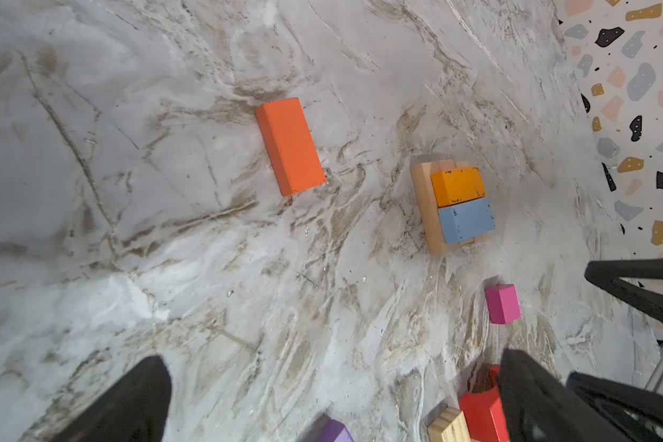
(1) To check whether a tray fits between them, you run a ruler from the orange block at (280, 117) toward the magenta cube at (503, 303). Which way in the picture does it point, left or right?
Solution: right
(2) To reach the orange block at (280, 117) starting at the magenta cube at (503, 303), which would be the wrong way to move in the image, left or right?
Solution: right
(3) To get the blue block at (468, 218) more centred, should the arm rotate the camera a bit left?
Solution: no
